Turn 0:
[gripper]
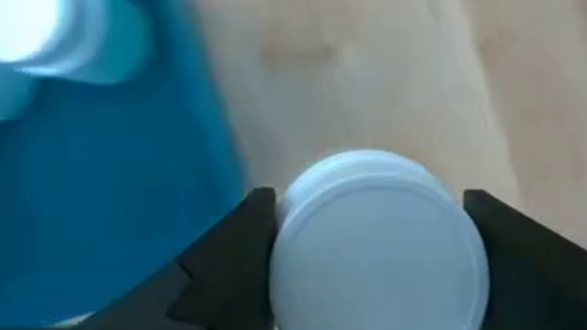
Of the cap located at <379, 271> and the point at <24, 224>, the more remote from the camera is the point at <24, 224>.
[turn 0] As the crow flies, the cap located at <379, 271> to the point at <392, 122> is 15.2 centimeters.
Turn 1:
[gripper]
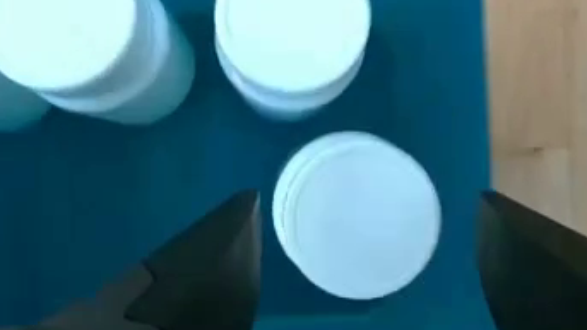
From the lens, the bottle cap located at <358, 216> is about 12.6 centimeters away.
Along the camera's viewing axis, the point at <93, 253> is 19.5 centimeters out.
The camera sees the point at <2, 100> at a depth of 15.5 centimeters.
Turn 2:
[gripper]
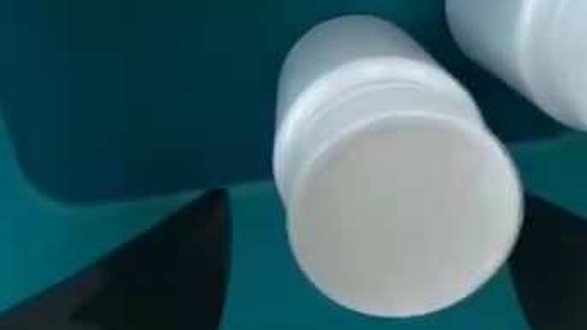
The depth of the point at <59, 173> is 16.1 centimeters.
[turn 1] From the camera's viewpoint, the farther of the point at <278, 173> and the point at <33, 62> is the point at <278, 173>.
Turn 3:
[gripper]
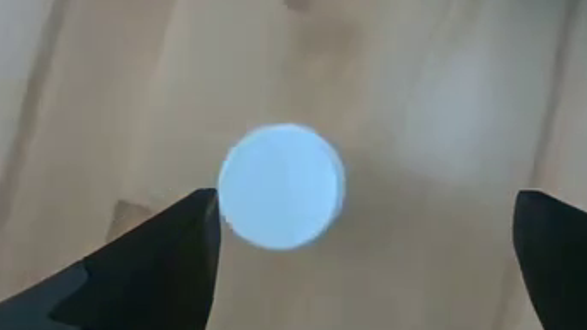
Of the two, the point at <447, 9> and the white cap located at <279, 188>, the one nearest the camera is the white cap located at <279, 188>.
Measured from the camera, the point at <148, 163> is 23.9 centimeters away.
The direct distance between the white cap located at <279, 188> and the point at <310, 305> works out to 8.7 centimeters.
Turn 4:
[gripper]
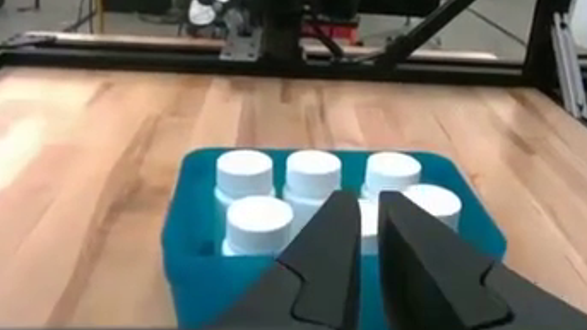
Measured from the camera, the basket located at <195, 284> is 30.0 centimeters away.
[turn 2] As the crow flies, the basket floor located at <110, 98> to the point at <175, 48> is 2.3 centimeters.
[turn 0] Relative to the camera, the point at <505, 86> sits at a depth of 22.7 centimeters.
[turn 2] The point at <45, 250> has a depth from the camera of 14.9 centimeters.
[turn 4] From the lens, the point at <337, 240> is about 8.2 centimeters away.
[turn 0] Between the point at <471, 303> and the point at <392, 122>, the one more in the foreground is the point at <471, 303>.
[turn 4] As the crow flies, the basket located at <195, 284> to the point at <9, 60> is 65.8 centimeters.
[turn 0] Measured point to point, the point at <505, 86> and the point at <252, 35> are 10.9 centimeters apart.
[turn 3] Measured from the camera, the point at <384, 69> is 23.0 centimeters away.
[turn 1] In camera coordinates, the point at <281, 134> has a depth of 19.6 centimeters.
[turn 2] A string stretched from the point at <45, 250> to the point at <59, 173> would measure 2.3 centimeters.
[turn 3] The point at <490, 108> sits 22.7 centimeters from the camera.
